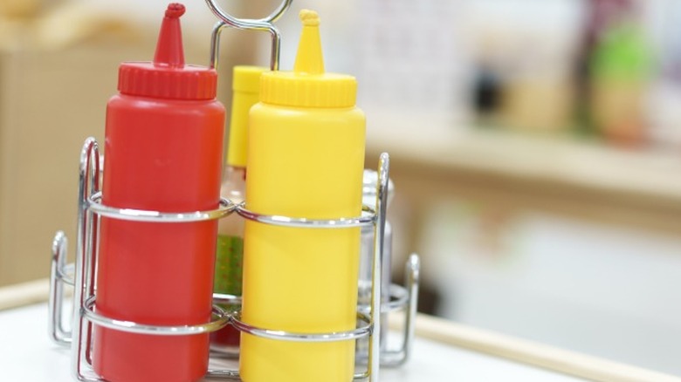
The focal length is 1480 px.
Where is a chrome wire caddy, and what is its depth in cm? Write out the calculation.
Position in the image: (219, 318)
Edges: (51, 266), (416, 295)
Size in the image = sqrt((416 - 51)**2 + (295 - 266)**2) = 366 px
True size ~ 18.4 cm
Distance from the camera = focal length * true size / size in the image = 1480 * 18.4 / 366 = 74.4 cm
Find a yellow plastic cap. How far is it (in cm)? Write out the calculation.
Position in the image: (242, 110)
Edges: (235, 166), (248, 66)
Size in the image = sqrt((248 - 235)**2 + (166 - 66)**2) = 101 px
True size ~ 5.5 cm
Distance from the camera = focal length * true size / size in the image = 1480 * 5.5 / 101 = 80.6 cm
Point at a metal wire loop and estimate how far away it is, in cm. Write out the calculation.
Position in the image: (157, 214)
Edges: (87, 208), (230, 213)
Size in the image = sqrt((230 - 87)**2 + (213 - 208)**2) = 143 px
True size ~ 6.9 cm
Distance from the camera = focal length * true size / size in the image = 1480 * 6.9 / 143 = 71.4 cm
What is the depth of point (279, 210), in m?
0.73
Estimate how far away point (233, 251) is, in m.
0.80
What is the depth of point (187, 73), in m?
0.72
